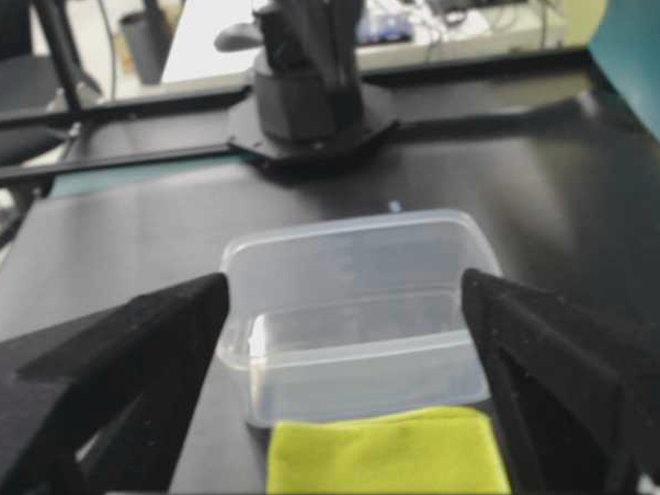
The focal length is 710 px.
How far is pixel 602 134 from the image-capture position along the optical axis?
73.3cm

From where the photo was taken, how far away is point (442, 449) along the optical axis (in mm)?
435

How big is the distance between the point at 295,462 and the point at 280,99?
41.0 cm

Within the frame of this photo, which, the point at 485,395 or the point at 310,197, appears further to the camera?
the point at 310,197

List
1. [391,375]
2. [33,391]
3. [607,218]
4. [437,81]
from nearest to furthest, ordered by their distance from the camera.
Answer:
1. [33,391]
2. [391,375]
3. [607,218]
4. [437,81]

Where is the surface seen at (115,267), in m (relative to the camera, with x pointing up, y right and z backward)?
(-0.018, -0.193, -0.640)

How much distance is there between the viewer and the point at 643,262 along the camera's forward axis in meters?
0.578

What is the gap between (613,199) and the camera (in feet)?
2.123

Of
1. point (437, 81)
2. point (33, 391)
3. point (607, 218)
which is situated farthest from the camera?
point (437, 81)

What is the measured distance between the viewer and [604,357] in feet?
0.305

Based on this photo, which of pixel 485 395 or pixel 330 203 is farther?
pixel 330 203

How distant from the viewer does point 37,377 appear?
8.7 centimetres

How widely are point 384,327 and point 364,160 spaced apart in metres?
0.244

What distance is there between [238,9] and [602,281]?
952mm

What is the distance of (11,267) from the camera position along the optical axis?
0.658 m

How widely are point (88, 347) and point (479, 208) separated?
58.4cm

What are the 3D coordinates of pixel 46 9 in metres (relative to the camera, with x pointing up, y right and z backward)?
(0.290, -0.345, -0.872)

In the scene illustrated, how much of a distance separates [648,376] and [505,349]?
1.66 inches

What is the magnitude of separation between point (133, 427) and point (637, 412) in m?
0.082

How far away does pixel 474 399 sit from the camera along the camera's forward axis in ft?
1.560

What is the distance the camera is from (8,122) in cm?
90.5

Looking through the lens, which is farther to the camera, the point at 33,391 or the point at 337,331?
the point at 337,331

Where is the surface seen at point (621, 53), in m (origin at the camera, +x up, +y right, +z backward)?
(0.224, 0.335, -0.824)
